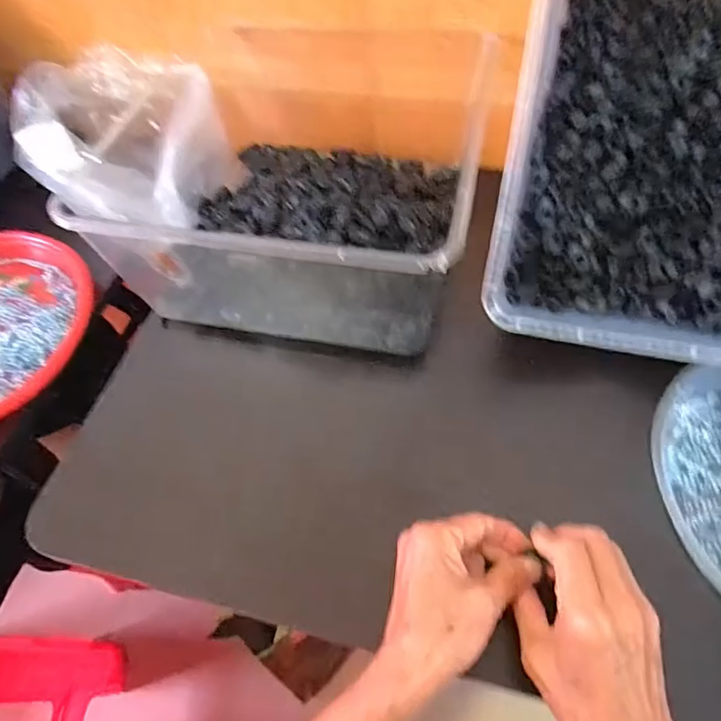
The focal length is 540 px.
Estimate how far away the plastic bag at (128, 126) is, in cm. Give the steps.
Edges: (12, 137), (228, 137)
Actual size: about 23.4 cm
Size in the image = 228 - 12 = 216 px
Distance = focal length * actual size / size in the image = 540 * 23.4 / 216 = 58.5 cm
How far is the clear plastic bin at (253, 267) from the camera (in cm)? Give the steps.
Edges: (47, 203), (473, 203)
Actual size: about 40.4 cm
Size in the image = 473 - 47 = 426 px
Distance = focal length * actual size / size in the image = 540 * 40.4 / 426 = 51.2 cm
